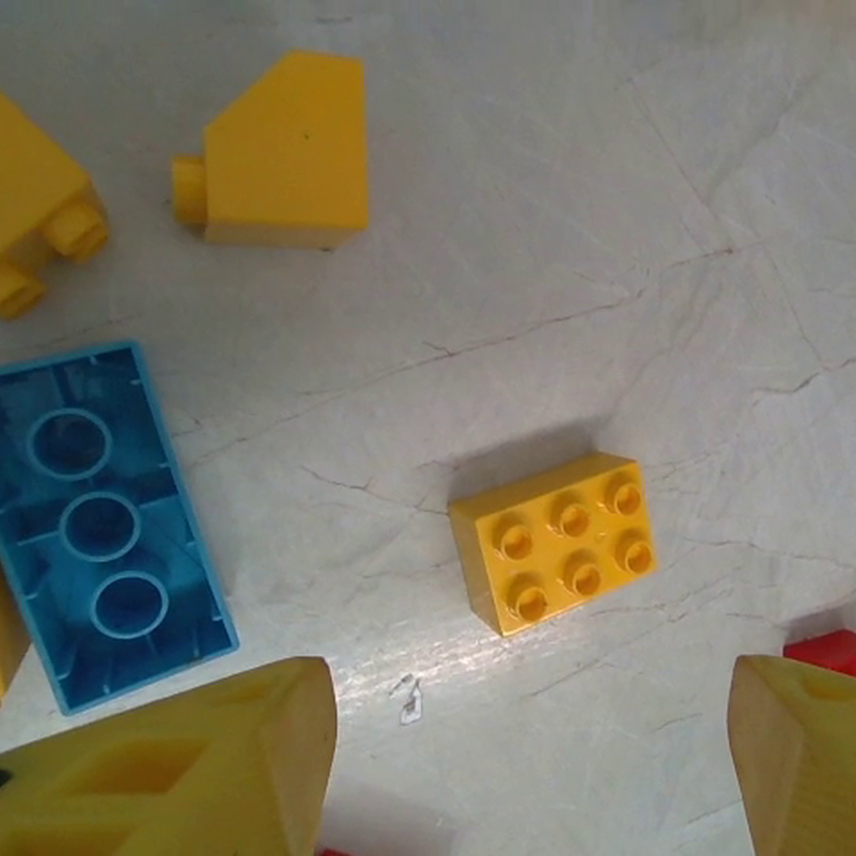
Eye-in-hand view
Q: After a 180-degree roll of the camera about its lens axis, is the larger blue brick located at 74,468 pictured to the right or left of the yellow brick located at 557,539?
A: Right
Q: If the camera were centred on the larger blue brick located at 74,468 and should pan to centre the yellow brick located at 557,539, which pan direction would be an error, left or right?
A: Left
